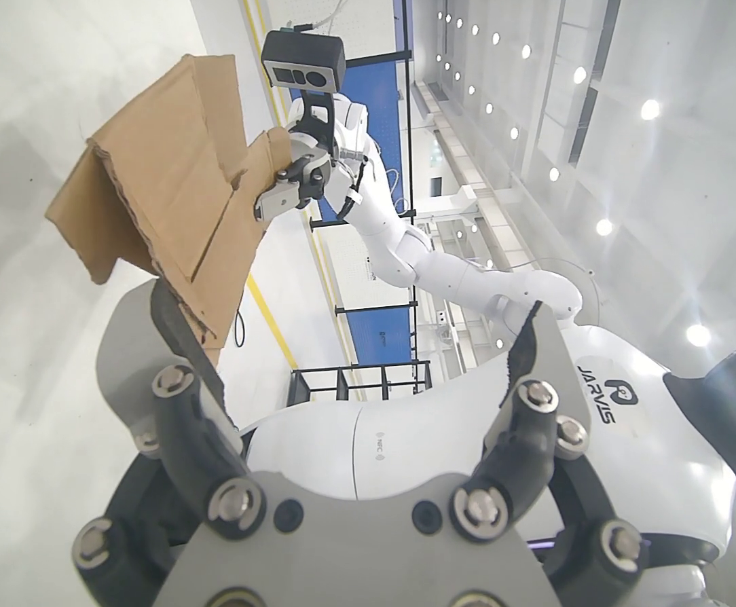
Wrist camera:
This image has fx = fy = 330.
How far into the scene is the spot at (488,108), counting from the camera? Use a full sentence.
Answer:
Measured from the camera, the spot at (488,108) is 243.4 inches away.
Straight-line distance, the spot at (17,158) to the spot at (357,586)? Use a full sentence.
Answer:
In the real scene, the spot at (17,158) and the spot at (357,586) are separated by 13.2 inches, point to point.
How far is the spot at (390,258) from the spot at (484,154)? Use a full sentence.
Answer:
Taking depth into account, the spot at (390,258) and the spot at (484,154) are 275.1 inches apart.
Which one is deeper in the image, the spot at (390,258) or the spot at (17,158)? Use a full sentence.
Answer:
From the camera's viewpoint, the farther of the spot at (17,158) and the spot at (390,258) is the spot at (390,258).
